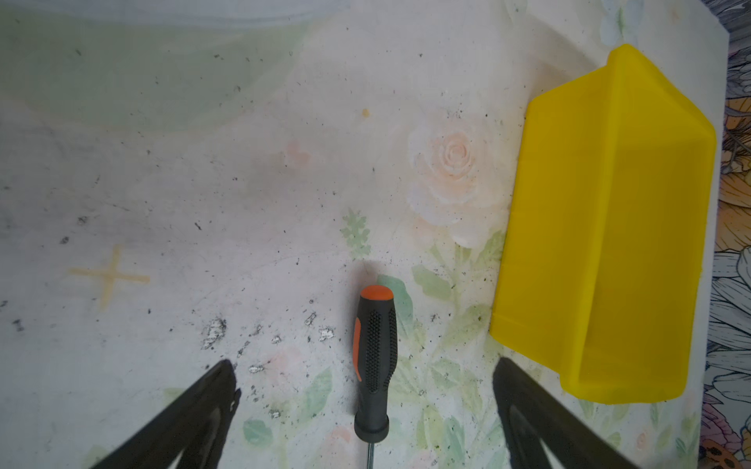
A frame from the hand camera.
[request] The yellow bin at (640,135): move left or right to align with the gripper? Return JSON.
[reply] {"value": "left"}
[request] Compared to the screwdriver at (374,347), is the yellow bin at (640,135) more to the left or to the right in this photo? Return JSON.
[reply] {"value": "right"}
[request] Along the camera's depth axis, is the screwdriver at (374,347) closer or farther than the yellow bin at (640,135)? Return JSON.
[reply] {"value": "closer"}
[request] Hey, in this wrist-cam shot, is the yellow bin at (640,135) down or up from the screwdriver at (374,347)? Return JSON.
[reply] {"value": "up"}
